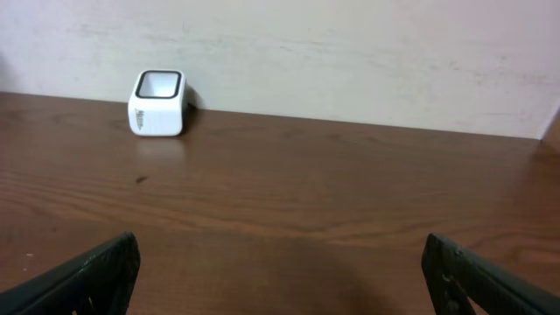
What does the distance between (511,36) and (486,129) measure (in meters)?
0.186

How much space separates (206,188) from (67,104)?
43.2 centimetres

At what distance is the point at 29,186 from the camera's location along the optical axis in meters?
0.365

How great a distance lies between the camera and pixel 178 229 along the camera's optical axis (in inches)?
12.64

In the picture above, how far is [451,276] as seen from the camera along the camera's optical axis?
7.7 cm

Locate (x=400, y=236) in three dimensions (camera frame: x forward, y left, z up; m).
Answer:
(0.335, -0.146, -0.095)

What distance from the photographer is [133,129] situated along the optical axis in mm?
489

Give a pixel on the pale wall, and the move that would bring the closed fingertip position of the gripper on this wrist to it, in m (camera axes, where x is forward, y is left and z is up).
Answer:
(350,52), offset (0.446, -0.140, 0.232)

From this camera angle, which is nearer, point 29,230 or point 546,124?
point 29,230

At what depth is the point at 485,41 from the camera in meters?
0.513

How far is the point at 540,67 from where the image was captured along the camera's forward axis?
53.0cm

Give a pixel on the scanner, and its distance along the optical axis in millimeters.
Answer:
(157,102), 477 millimeters

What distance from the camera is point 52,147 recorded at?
448 millimetres

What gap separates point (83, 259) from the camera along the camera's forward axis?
0.079 meters

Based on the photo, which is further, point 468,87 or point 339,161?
point 468,87

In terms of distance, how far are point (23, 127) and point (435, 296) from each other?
653 mm

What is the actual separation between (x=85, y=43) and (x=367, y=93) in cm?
58.1

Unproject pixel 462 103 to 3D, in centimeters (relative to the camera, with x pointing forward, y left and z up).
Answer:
(57.4, -37.7, 10.7)
